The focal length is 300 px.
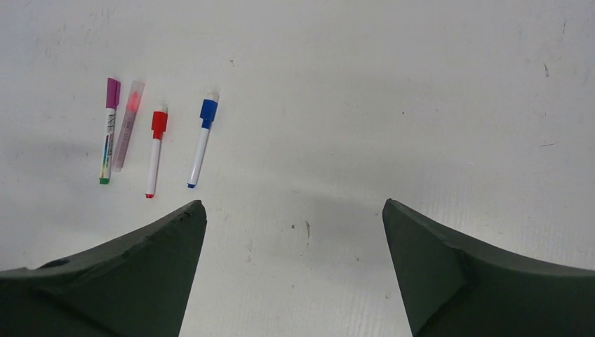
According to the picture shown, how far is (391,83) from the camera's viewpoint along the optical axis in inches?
12.10

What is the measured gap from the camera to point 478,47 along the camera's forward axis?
289 mm

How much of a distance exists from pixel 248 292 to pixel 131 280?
0.259 meters

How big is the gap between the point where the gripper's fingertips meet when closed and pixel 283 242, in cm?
17.8

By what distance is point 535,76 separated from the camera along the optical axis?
273 millimetres

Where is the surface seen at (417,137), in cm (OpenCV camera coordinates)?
(11.6, -3.2, 29.4)

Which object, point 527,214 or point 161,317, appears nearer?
point 161,317

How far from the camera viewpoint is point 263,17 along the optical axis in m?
0.356

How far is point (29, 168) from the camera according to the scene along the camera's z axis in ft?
1.417

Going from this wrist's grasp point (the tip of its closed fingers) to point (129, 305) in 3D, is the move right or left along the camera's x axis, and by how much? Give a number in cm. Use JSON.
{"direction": "left", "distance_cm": 4.4}

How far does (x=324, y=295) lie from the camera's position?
300 millimetres

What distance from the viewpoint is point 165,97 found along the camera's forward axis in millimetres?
380

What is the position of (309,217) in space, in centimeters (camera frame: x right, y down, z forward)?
(1.1, 4.8, 31.4)

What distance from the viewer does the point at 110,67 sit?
16.20 inches

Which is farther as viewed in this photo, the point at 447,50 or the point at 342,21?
the point at 342,21

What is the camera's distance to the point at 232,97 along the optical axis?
13.96 inches

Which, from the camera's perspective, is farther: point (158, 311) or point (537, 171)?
point (537, 171)

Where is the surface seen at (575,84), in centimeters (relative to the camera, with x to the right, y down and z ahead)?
(24.3, -7.6, 26.4)

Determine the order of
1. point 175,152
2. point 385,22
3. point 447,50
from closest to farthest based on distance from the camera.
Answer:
point 447,50
point 385,22
point 175,152

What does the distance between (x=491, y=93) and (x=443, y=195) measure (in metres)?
0.105

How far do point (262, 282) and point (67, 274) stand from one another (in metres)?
0.275

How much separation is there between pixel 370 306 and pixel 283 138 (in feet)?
0.626

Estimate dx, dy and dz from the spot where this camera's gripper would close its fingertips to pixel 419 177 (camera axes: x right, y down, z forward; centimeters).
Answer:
(11.8, -1.1, 14.0)

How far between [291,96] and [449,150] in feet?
0.559

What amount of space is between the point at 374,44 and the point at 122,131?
12.66 inches

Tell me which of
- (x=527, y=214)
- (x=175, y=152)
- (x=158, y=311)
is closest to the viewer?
(x=158, y=311)

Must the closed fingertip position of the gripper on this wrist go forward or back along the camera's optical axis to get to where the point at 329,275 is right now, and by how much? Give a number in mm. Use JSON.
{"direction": "forward", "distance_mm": 152}
